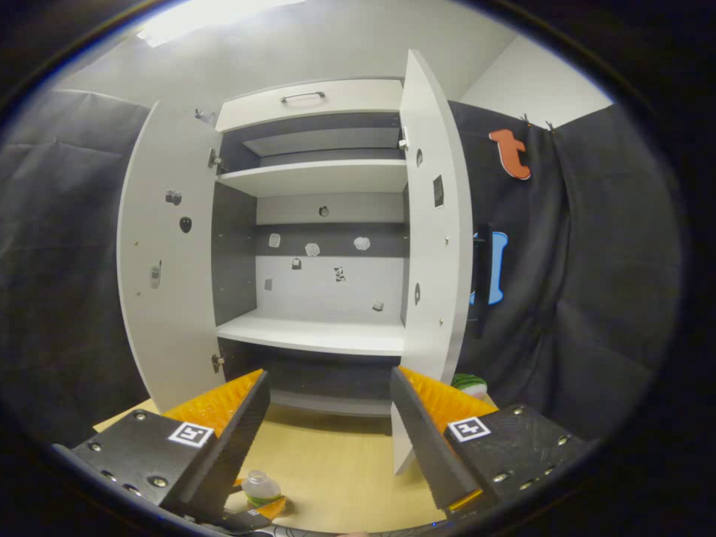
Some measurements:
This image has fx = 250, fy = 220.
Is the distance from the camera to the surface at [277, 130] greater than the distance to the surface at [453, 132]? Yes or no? yes
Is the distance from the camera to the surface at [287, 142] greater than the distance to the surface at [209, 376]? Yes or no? yes
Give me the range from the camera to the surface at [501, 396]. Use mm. 919
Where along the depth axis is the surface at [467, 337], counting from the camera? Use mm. 889
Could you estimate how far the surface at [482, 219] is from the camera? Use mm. 826
